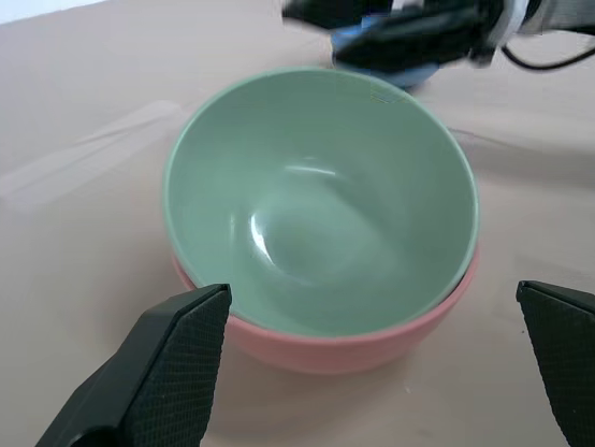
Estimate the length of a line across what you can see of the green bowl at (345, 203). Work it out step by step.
True size: about 12.6 cm
Endpoints: (163, 203), (477, 203)
Apparent size = 477 - 163 = 314 px
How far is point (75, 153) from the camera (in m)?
0.339
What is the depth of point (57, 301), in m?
0.224
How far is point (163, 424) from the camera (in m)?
0.065
